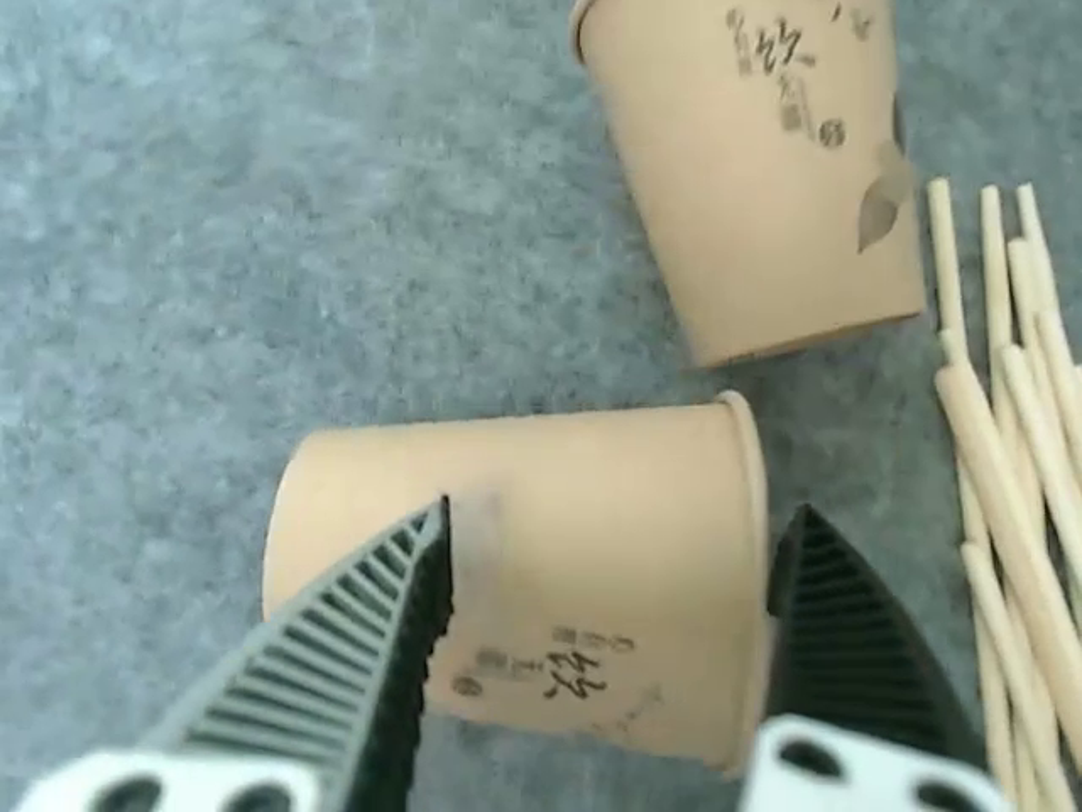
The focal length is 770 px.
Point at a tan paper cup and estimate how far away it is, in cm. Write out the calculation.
Location: (753, 110)
Endpoints: (630, 184), (902, 153)
Apparent size = sqrt((902 - 630)^2 + (184 - 153)^2) = 274 px
Actual size: about 5.4 cm
Depth = focal length * actual size / apparent size = 770 * 5.4 / 274 = 15.2 cm
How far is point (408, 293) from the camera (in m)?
0.202
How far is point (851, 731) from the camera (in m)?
0.081
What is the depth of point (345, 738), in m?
0.082
